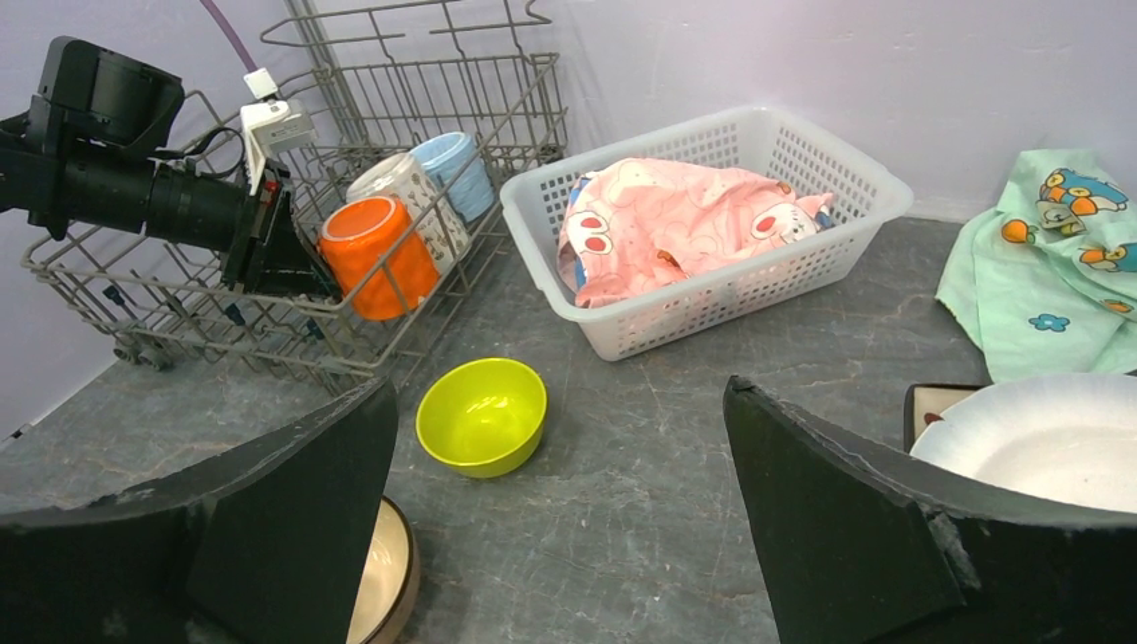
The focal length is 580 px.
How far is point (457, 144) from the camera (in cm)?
67.0
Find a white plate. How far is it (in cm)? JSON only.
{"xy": [1035, 436], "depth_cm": 32.5}
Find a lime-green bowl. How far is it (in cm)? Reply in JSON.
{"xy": [479, 423], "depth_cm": 53.4}
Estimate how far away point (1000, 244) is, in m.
0.567
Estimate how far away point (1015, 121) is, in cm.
57.7
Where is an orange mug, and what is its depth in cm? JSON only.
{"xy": [361, 231], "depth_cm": 49.7}
